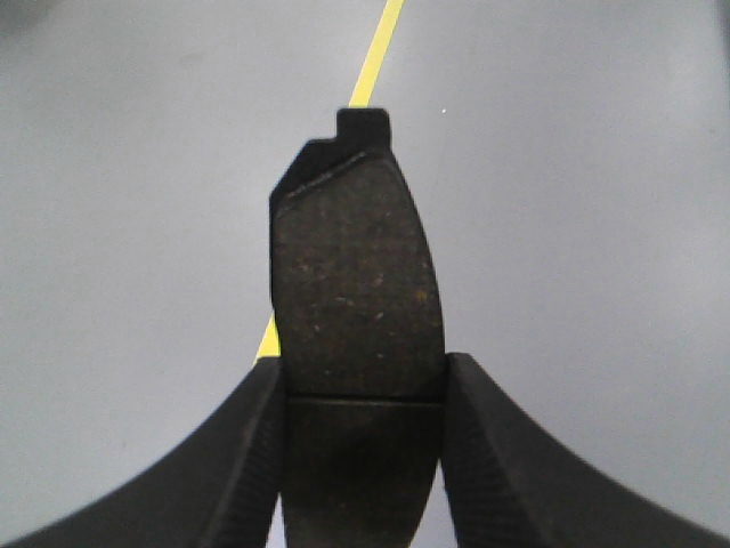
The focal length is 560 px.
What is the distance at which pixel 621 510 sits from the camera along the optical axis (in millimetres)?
67

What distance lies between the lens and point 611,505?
0.225 feet

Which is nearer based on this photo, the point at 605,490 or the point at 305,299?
the point at 605,490

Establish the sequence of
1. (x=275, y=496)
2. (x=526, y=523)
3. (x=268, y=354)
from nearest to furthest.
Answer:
(x=526, y=523), (x=275, y=496), (x=268, y=354)

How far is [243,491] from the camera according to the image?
77 mm

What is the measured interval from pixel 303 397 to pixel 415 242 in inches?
1.49

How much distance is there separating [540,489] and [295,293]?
0.185 ft

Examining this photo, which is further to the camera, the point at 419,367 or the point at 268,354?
the point at 268,354

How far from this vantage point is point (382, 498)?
0.118 m

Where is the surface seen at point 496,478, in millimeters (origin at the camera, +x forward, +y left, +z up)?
(84, -20, -33)

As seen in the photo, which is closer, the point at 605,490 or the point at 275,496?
the point at 605,490

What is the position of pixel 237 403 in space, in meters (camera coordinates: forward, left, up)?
(0.094, 0.021, -0.025)

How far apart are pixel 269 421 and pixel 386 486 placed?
35mm

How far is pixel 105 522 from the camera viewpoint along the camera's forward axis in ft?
0.201

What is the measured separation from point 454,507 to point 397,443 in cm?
1.6

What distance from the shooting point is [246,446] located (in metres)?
0.081

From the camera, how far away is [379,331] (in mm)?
110

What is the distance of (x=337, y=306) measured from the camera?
0.110 m

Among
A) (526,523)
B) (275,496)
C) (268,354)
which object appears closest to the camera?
(526,523)

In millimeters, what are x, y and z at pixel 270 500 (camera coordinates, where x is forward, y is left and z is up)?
(102, 17, -44)

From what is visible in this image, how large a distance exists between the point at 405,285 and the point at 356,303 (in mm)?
10

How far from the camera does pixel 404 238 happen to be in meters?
0.108
